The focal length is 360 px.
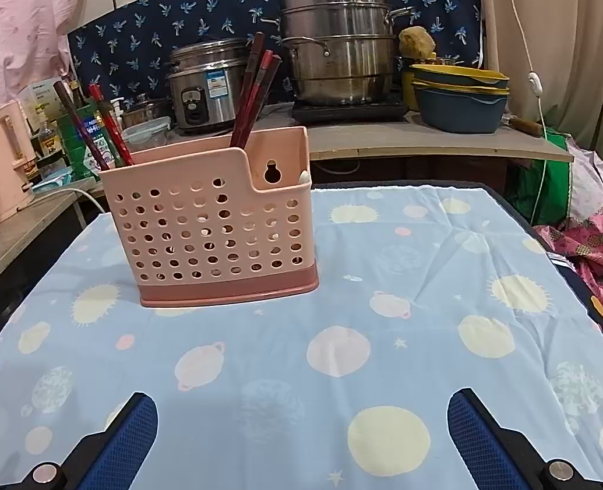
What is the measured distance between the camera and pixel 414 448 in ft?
0.625

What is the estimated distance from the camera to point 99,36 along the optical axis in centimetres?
101.2

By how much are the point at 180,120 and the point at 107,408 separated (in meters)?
0.859

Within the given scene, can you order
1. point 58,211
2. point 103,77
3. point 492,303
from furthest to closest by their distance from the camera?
point 103,77 → point 58,211 → point 492,303

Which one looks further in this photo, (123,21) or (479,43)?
(123,21)

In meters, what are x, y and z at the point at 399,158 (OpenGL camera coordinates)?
(0.204, 0.185, -0.726)

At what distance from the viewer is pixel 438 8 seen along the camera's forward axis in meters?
0.902

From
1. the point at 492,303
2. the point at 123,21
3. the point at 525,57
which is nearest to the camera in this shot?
the point at 492,303

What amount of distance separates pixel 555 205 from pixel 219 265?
32.82 inches

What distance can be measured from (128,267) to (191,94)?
2.098ft

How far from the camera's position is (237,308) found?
12.82 inches

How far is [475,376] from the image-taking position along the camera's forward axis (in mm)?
229

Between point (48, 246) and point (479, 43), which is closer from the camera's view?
point (48, 246)

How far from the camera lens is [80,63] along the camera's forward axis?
1062 millimetres

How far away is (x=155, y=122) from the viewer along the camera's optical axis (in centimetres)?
92.0

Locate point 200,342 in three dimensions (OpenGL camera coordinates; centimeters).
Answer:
(-8.6, -8.2, -29.1)

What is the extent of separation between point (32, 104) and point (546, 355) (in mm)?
1393

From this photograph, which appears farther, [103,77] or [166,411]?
[103,77]

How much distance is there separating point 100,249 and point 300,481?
421mm

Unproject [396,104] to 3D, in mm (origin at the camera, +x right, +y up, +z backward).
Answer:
(228, 350, -817)

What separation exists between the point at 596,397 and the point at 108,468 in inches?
12.08

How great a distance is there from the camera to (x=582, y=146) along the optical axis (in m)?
0.982

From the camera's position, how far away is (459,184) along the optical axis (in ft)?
1.788
